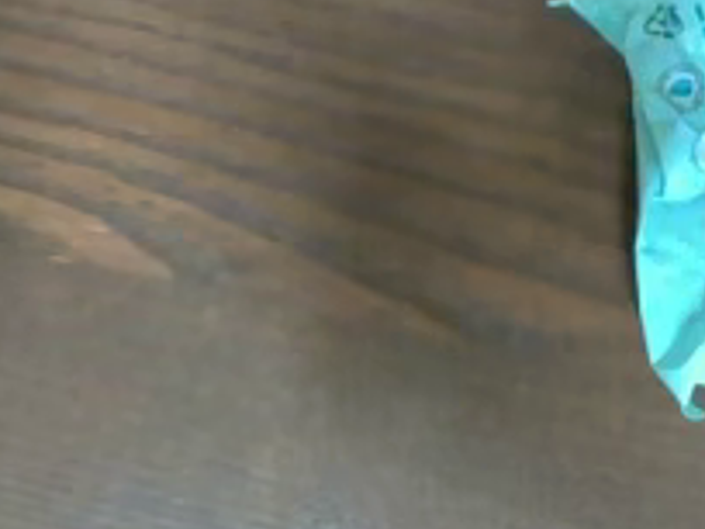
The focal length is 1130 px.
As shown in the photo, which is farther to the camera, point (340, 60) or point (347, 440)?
point (340, 60)

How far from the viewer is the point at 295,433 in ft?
0.944

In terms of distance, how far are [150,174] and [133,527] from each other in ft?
0.306

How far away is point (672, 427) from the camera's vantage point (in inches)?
11.17

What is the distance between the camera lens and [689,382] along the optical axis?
0.854 feet

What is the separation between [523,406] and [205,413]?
81 mm

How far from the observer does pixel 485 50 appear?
0.309 metres

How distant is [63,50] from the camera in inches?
12.43

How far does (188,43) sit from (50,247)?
69mm

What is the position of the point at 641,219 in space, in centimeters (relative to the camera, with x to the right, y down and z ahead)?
(6.9, -1.1, 27.3)

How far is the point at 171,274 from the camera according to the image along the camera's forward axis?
11.77 inches

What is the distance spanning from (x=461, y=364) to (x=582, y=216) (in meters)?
0.051

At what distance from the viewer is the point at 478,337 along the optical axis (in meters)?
0.291

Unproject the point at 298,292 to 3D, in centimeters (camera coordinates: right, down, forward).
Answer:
(-1.4, 0.7, 29.6)

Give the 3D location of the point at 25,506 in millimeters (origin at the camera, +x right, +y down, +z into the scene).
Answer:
(-84, 62, 287)

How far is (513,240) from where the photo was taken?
0.296 m

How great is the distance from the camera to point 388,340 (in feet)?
0.958

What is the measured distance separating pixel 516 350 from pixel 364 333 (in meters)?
0.039

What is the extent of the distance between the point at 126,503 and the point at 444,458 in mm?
81
